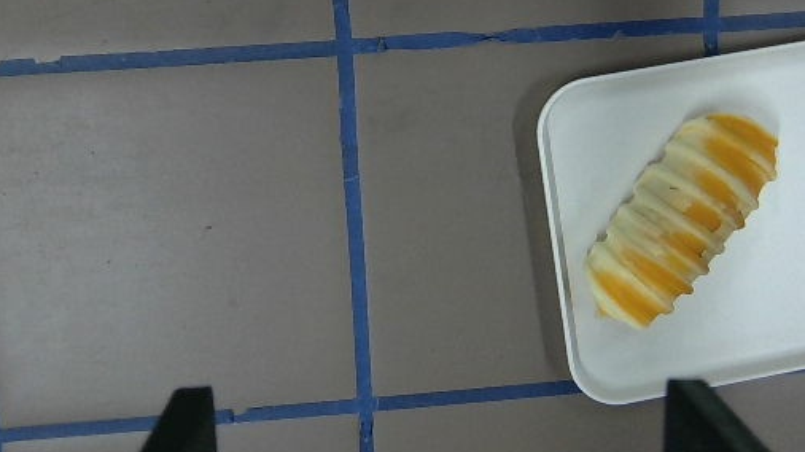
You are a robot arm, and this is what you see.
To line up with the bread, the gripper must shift right.
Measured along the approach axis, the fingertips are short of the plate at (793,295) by 33.3 cm.
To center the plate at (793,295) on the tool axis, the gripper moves 26.7 cm to the right and 9.0 cm down.
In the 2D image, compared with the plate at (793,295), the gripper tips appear lower.
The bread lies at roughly 44.4 cm from the camera.
